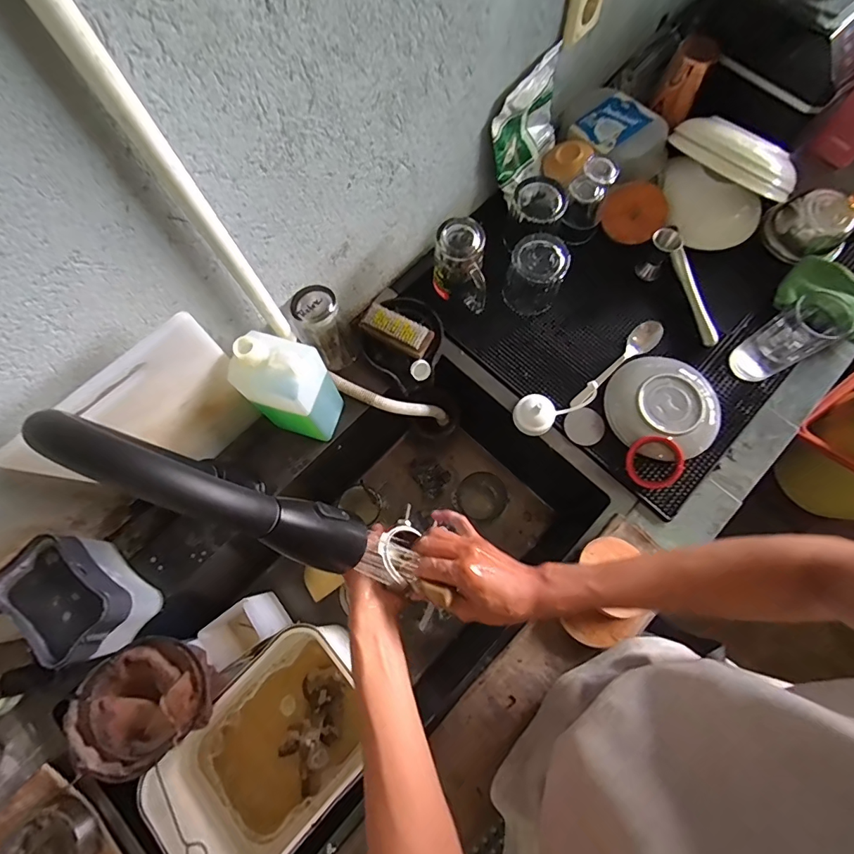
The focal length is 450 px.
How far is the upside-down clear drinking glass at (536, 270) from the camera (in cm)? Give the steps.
Endpoints: (552, 235), (515, 313)
Real size ~ 13.1 cm
Size in pixels = sqrt((552 - 515)**2 + (313 - 235)**2) = 86 px
Distance = focal length * real size / size in pixels = 450 * 13.1 / 86 = 68.5 cm
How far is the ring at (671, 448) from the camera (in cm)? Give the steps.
Endpoints: (625, 463), (686, 463)
Real size ~ 8.5 cm
Size in pixels = 686 - 625 = 61 px
Distance = focal length * real size / size in pixels = 450 * 8.5 / 61 = 62.7 cm
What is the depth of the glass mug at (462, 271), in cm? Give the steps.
Endpoints: (470, 217), (470, 311)
Real size ~ 13.7 cm
Size in pixels = 311 - 217 = 94 px
Distance = focal length * real size / size in pixels = 450 * 13.7 / 94 = 65.6 cm
